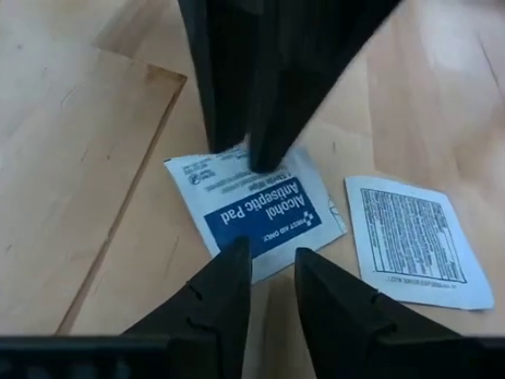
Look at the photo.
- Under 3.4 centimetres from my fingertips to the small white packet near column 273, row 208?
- Yes.
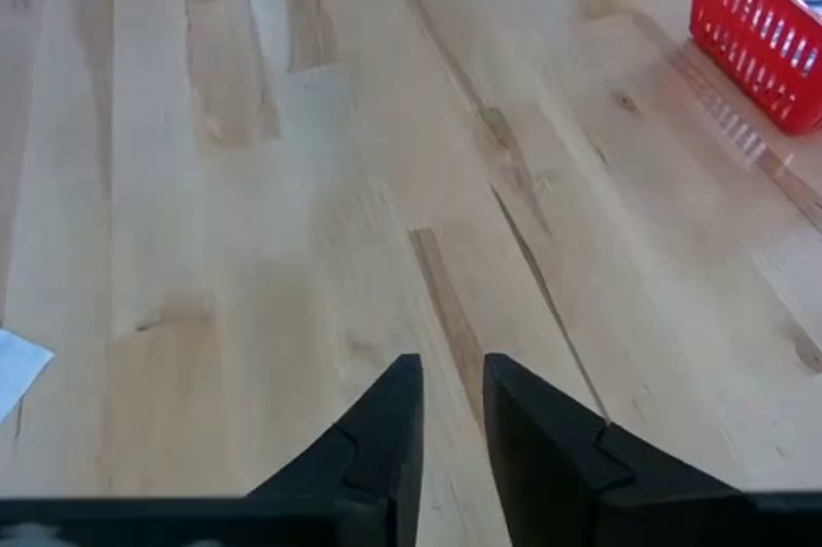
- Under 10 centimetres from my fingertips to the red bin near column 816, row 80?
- No.
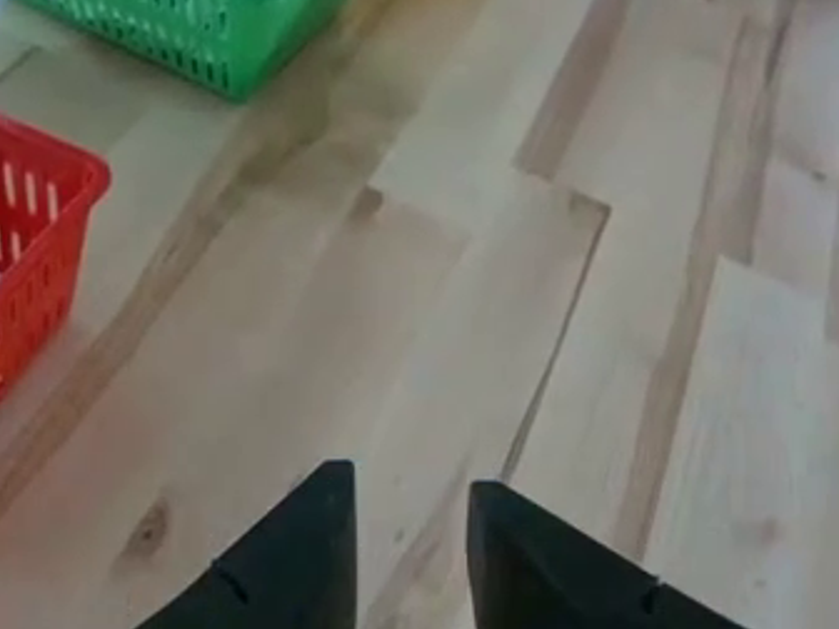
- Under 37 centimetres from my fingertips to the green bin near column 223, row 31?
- Yes.
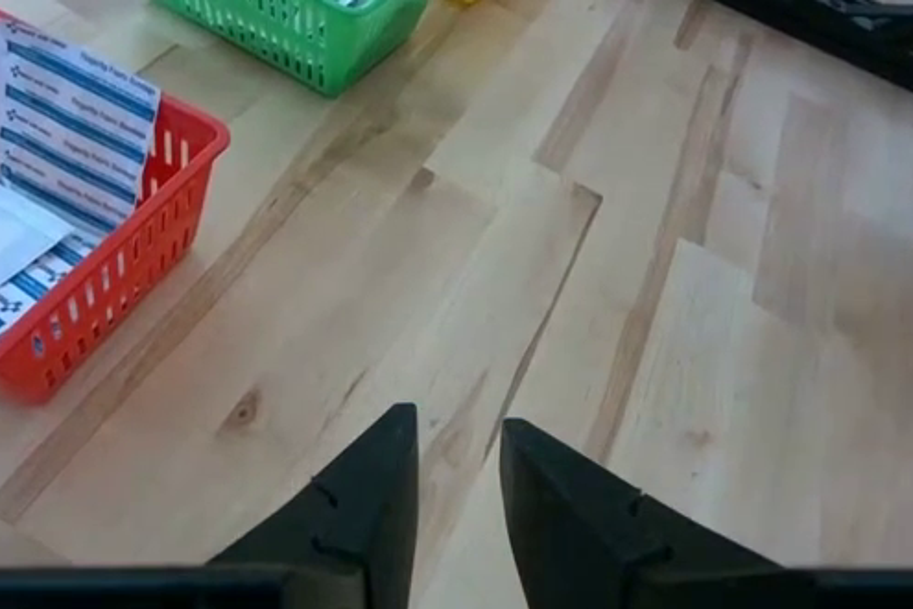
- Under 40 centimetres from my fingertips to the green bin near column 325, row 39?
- Yes.
